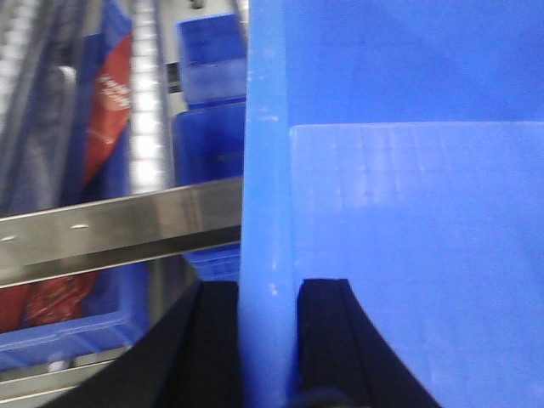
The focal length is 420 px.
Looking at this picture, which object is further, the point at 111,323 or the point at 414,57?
the point at 111,323

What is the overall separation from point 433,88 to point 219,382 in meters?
0.284

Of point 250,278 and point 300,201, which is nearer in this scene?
point 250,278

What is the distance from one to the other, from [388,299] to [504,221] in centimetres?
10.6

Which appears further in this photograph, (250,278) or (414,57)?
(414,57)

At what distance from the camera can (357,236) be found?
0.969ft

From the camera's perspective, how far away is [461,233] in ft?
0.952

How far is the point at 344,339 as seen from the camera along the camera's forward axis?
86mm

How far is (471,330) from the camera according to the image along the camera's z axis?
0.863 feet

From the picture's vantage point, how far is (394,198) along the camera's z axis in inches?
12.05

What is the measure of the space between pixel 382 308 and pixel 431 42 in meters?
0.174

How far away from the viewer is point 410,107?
0.321 metres

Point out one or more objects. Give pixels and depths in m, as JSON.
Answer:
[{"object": "steel rail", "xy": [120, 225], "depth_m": 0.388}]

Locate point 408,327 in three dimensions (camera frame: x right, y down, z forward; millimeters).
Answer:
(91, 89, 265)

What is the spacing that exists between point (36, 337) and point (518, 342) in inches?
26.60

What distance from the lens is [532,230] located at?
0.994 feet

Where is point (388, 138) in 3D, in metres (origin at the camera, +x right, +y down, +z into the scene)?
(0.100, -0.037, 0.332)

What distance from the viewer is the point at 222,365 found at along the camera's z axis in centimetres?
8.3
